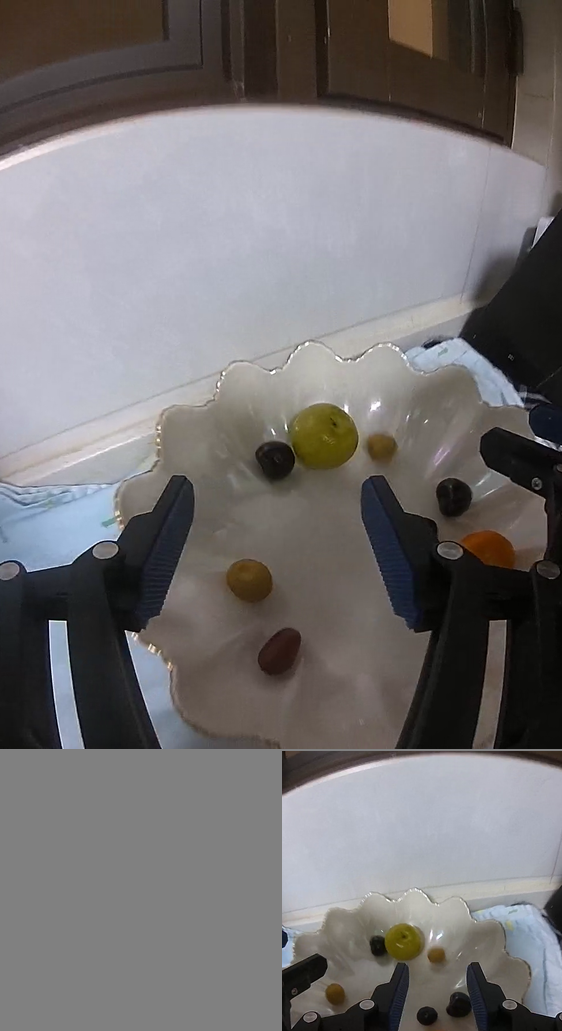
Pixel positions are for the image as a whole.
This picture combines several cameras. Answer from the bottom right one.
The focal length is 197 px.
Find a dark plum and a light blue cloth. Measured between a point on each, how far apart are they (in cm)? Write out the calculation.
Dark plum: at (377, 945), depth ≈ 25.3 cm
Light blue cloth: at (536, 937), depth ≈ 24.4 cm
Difference across the image ≈ 21.8 cm
Depth difference = 25.3 − 24.4 = 0.9 cm
Total distance = √(difference across the image² + depth difference²) = √(21.8² + 0.9²) = 21.8 cm
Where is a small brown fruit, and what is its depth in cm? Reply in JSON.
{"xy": [436, 954], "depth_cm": 24.6}
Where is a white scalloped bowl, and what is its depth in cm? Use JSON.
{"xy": [511, 966], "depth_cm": 18.4}
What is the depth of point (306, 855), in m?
0.222
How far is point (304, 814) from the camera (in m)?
0.183
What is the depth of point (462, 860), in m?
0.268
